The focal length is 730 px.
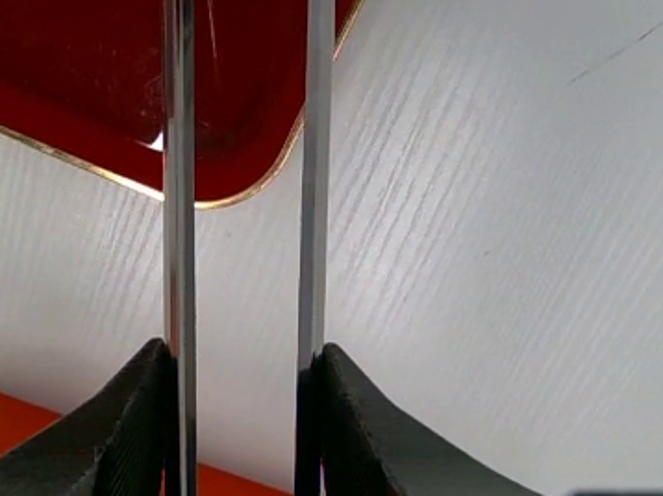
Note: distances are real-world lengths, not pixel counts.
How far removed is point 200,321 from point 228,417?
4.5 cm

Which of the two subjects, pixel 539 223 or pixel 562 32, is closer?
pixel 562 32

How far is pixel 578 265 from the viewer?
27.1 cm

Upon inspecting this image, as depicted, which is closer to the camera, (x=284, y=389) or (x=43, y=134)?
(x=43, y=134)

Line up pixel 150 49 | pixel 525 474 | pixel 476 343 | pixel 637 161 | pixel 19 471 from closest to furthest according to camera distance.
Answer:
pixel 19 471 → pixel 150 49 → pixel 637 161 → pixel 476 343 → pixel 525 474

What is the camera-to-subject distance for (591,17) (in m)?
0.235

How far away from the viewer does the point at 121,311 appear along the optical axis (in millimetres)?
260

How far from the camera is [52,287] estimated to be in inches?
9.99

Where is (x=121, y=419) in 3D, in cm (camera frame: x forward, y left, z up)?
(9.4, 2.8, -2.3)

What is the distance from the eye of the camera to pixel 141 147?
233 mm

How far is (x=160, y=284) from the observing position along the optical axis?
10.12 inches

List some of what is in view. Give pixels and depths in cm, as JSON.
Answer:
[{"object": "tray", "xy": [71, 65], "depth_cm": 22.1}]

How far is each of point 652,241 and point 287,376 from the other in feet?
0.462

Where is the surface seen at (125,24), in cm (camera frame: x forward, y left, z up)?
(21.9, 6.3, 6.9)

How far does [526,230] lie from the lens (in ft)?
0.864

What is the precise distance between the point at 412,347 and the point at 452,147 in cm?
7.8

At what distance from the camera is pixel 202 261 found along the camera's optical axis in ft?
0.838

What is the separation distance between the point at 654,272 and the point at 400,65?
12.3 centimetres
